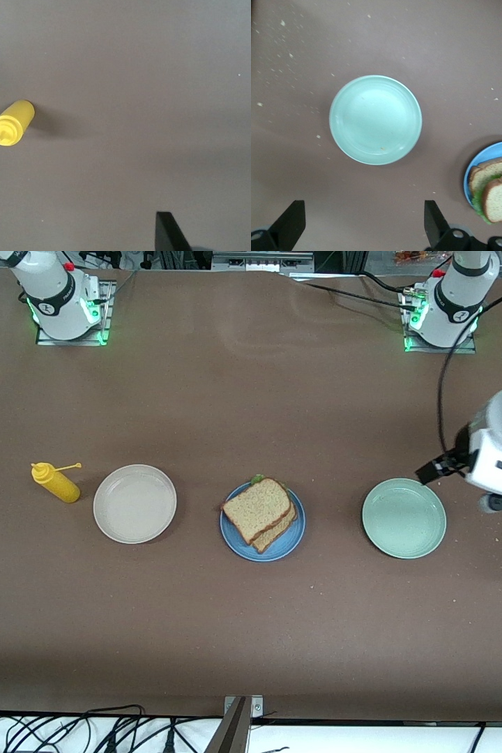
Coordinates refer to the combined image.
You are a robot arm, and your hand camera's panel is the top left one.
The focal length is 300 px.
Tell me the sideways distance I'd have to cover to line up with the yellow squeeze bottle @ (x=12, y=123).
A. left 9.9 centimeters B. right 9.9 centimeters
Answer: A. left 9.9 centimeters
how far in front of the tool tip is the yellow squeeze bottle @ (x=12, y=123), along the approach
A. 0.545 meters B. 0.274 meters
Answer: B. 0.274 meters
